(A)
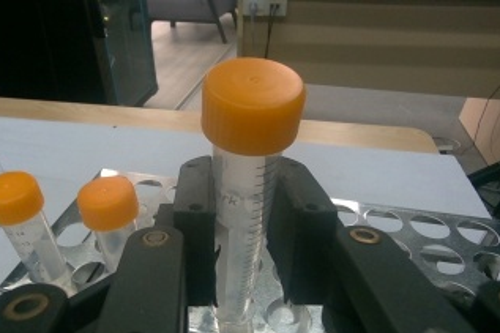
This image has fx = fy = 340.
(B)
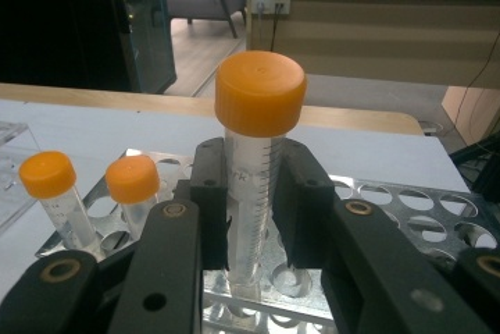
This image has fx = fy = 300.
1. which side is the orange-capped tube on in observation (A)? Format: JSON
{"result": "left"}
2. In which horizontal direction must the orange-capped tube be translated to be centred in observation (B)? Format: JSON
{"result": "right"}
